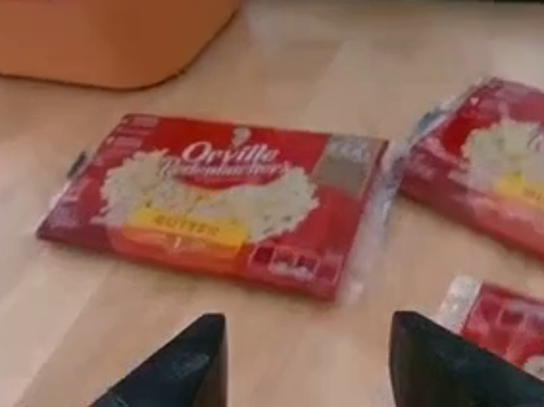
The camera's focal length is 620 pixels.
distance from camera to the point at (516, 377) (millimeters): 78
greater camera distance (the point at (66, 204), the point at (345, 252)): point at (66, 204)
the point at (204, 137) z distance from camera (millimeters): 353
the point at (339, 346) z-depth (millimeters): 255
depth gap the point at (310, 71) vs the point at (527, 96) (millimeters): 78
